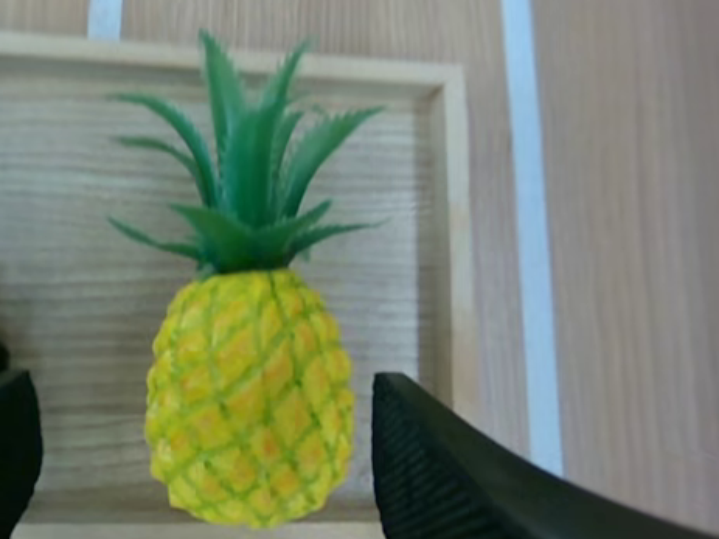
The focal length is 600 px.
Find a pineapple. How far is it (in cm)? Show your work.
Position in the image: (252, 389)
Edges: (228, 524), (249, 100)
Span in pixels = sqrt((249 - 228)^2 + (524 - 100)^2) = 425 px
True span: about 10.8 cm
Depth = focal length * true span / span in pixels = 600 * 10.8 / 425 = 15.2 cm
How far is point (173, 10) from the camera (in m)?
0.230
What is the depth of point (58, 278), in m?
0.201
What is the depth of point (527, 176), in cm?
23.3
